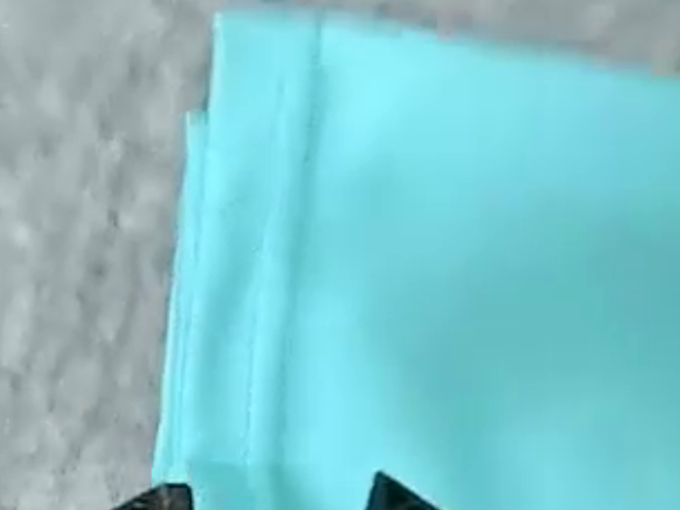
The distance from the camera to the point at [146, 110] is nineteen centimetres.
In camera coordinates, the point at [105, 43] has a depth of eighteen centimetres.
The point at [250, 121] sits eighteen centimetres from the camera.
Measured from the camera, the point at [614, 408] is nineteen centimetres away.
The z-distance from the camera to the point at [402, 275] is nineteen centimetres.
